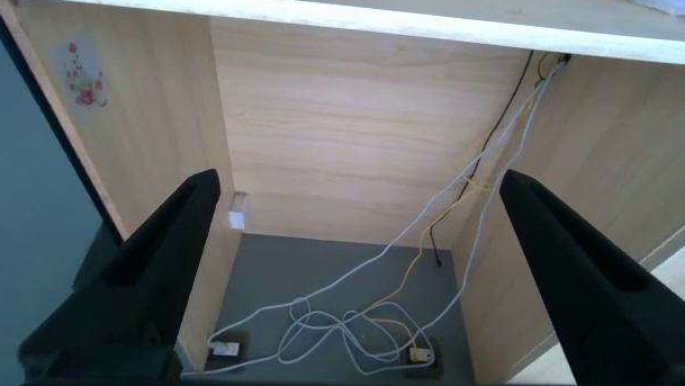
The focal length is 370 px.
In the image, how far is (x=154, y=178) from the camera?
60.4cm

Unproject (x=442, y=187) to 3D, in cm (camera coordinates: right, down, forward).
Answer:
(28.6, -1.3, 109.5)

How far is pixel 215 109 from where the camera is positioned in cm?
87.5

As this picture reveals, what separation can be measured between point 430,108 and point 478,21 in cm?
63.0

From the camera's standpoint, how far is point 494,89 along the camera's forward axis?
0.874m

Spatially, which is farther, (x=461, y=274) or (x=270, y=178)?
(x=461, y=274)

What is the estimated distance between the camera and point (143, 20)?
0.534 m

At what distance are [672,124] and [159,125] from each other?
0.755 meters

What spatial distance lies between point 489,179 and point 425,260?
0.356 m

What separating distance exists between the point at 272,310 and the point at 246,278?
13.0 cm

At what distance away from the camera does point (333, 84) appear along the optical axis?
874mm

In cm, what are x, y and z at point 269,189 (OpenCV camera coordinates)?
(-21.3, -0.7, 111.6)

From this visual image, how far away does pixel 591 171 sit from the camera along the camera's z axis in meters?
0.689

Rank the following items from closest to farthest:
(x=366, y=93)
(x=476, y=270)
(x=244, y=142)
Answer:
(x=366, y=93)
(x=244, y=142)
(x=476, y=270)

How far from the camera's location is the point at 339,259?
1.230 metres

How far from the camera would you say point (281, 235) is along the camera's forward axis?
1269 millimetres

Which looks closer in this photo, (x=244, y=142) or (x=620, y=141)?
(x=620, y=141)

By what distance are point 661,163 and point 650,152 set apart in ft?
0.086

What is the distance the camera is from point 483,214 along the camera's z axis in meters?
1.077

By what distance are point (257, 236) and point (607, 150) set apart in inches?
38.25

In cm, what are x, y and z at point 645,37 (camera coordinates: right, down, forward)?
(23.4, -12.0, 30.3)

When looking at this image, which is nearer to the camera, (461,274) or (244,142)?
(244,142)

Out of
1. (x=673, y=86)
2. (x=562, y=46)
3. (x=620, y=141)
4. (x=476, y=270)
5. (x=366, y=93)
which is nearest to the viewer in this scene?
(x=562, y=46)
